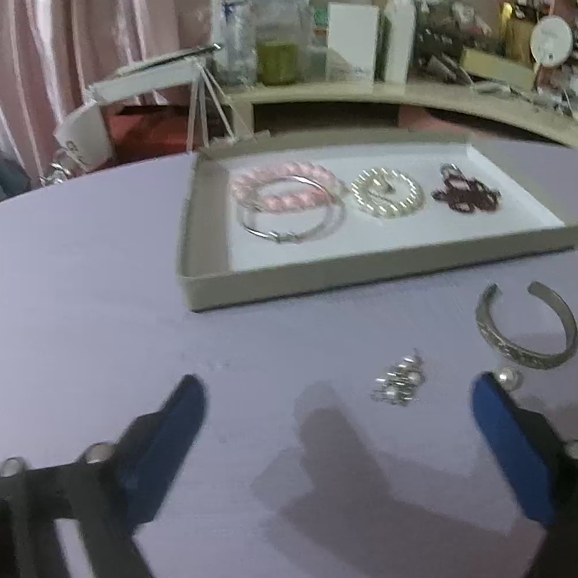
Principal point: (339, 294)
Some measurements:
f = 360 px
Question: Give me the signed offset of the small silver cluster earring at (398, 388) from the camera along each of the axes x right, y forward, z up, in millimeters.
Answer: [28, 163, -49]

